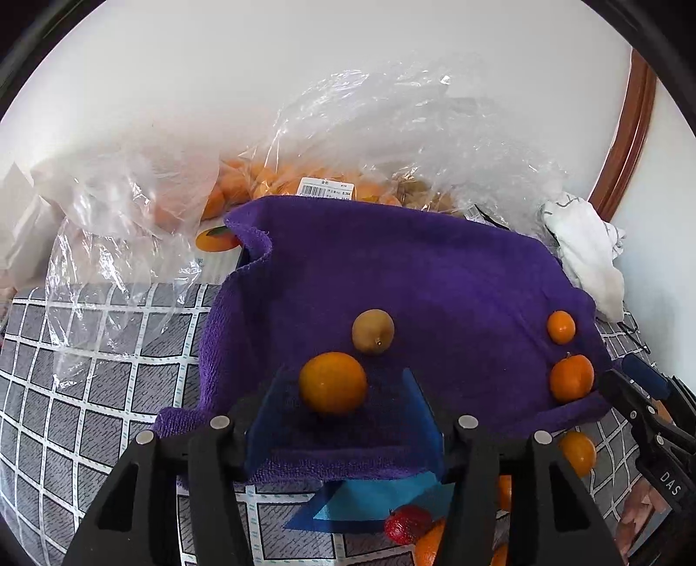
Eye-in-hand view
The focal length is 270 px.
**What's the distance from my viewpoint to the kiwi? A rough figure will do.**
Maybe 15 centimetres.

